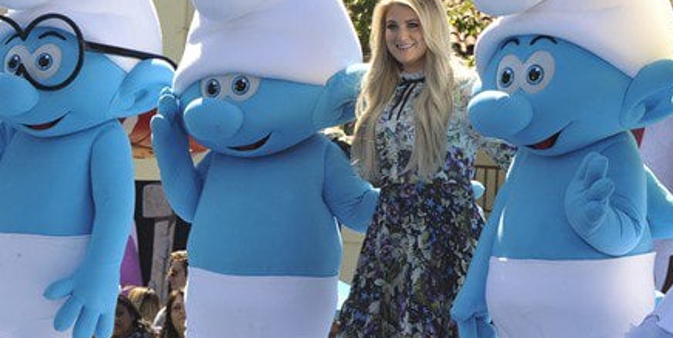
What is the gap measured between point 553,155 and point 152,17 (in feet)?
7.15

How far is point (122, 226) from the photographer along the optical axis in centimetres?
646

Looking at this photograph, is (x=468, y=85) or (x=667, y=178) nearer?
(x=468, y=85)

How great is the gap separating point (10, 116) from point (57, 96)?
0.67 feet

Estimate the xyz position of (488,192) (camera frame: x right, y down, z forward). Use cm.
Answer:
(126, 19, 1302)

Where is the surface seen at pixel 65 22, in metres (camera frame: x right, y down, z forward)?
(-1.10, -0.60, 6.45)

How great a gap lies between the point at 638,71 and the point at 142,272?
737 centimetres

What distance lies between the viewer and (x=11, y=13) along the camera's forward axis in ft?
21.8

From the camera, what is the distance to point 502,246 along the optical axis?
535 cm

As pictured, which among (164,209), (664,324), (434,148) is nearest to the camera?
(664,324)

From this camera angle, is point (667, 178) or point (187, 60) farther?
point (667, 178)

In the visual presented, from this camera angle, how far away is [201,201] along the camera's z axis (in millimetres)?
6167

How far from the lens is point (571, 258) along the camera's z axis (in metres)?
5.18

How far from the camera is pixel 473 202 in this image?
5.88 metres

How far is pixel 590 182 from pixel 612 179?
18 cm

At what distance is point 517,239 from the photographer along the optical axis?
528 centimetres

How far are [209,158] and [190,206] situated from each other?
0.21 metres

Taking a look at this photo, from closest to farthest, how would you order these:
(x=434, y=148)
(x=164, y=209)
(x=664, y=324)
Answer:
(x=664, y=324) < (x=434, y=148) < (x=164, y=209)

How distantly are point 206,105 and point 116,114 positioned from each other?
89 centimetres

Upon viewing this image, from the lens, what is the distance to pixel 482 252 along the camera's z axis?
5.46 m

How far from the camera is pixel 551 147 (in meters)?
5.34

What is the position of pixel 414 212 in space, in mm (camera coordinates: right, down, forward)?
(286, 159, 5782)

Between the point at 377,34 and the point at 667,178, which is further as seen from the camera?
the point at 667,178
